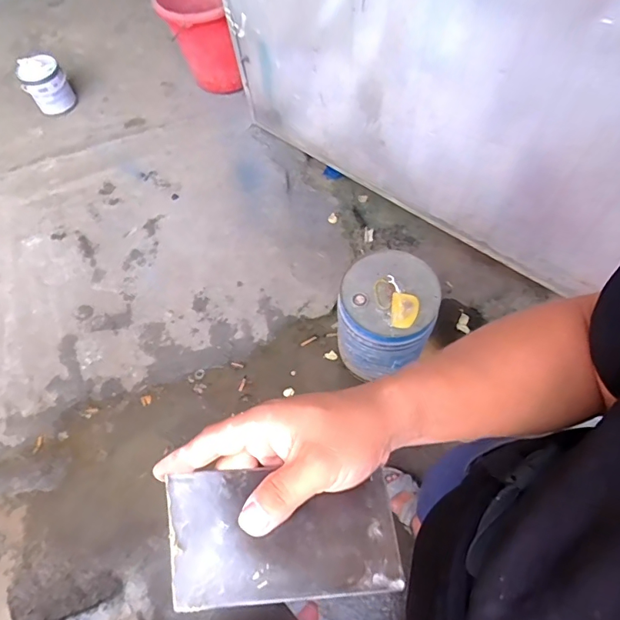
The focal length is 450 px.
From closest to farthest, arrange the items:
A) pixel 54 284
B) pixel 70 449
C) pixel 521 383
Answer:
pixel 521 383, pixel 70 449, pixel 54 284

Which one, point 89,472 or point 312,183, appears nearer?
point 89,472

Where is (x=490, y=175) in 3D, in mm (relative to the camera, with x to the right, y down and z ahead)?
(488, -365, 1230)

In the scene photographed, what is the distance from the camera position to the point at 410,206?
1.520 metres

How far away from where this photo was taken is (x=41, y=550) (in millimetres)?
1262

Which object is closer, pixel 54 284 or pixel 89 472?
pixel 89 472

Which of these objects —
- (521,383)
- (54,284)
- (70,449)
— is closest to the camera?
(521,383)

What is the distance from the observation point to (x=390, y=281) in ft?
3.986

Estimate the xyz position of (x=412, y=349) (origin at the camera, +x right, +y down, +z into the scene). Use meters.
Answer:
(0.281, 0.108, 1.245)

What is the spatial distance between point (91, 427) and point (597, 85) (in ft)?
5.210

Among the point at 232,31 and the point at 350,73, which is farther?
the point at 232,31

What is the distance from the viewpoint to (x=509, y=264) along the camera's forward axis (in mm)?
1424

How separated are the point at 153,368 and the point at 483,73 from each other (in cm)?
125.5

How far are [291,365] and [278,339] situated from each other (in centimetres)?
9.7

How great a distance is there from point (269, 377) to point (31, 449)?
768mm

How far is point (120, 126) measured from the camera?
1921mm

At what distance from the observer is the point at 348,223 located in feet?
5.780

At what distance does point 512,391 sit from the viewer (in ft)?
1.079

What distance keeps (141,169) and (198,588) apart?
176.6 cm

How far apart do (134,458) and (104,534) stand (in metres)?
0.208

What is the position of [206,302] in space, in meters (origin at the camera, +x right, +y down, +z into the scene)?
(-0.357, -0.025, 1.570)

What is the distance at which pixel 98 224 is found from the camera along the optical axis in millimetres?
1657

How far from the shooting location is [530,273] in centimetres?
140.1
